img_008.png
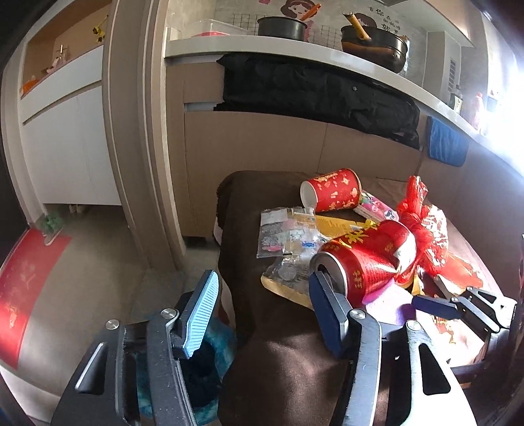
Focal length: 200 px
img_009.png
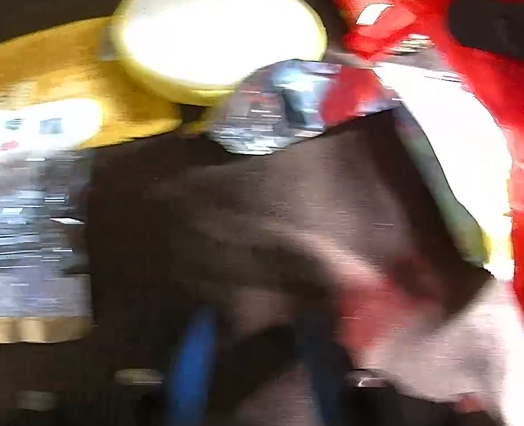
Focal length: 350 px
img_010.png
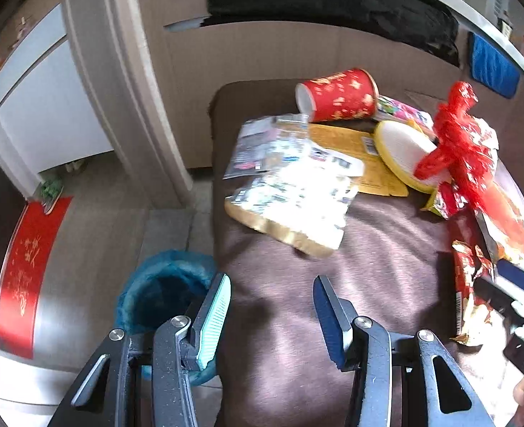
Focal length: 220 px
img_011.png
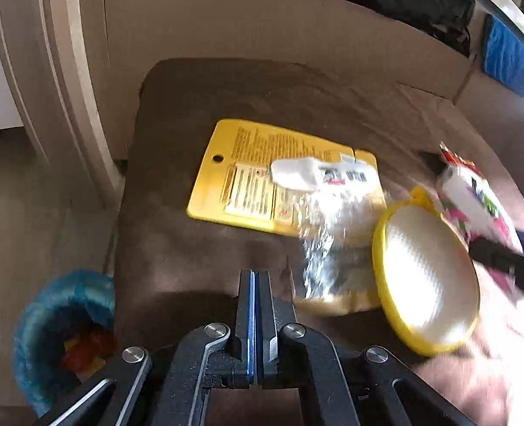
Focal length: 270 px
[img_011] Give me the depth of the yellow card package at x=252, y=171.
Its depth is about 7.2 in.

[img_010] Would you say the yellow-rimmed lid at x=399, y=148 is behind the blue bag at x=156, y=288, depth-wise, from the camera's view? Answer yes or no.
no

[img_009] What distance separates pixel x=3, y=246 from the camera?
The depth is 4.6 in.

